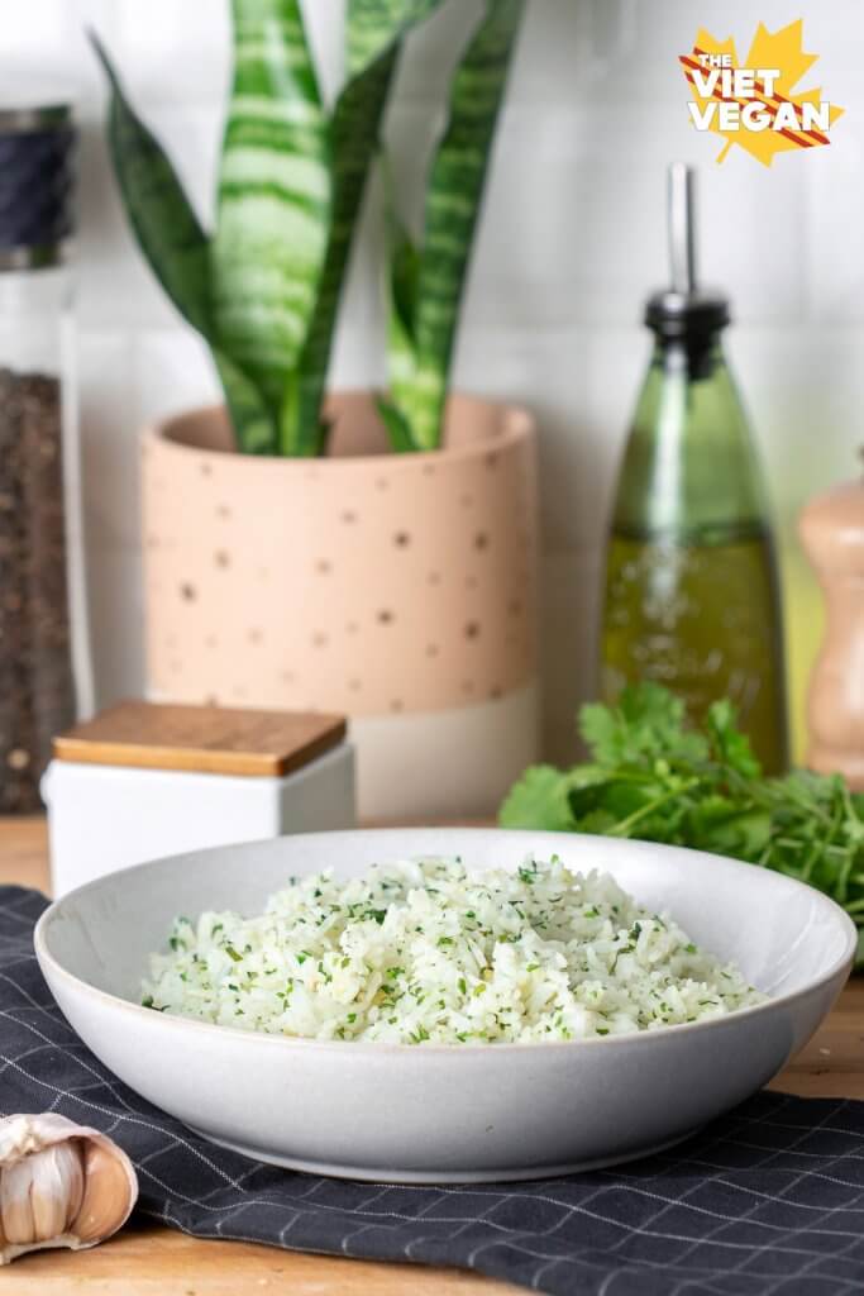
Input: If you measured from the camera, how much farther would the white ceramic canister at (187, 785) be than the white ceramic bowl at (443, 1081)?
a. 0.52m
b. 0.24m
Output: b
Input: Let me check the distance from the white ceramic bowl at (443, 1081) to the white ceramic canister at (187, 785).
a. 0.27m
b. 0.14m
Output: a
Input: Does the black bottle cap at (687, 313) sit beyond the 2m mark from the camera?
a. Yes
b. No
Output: b
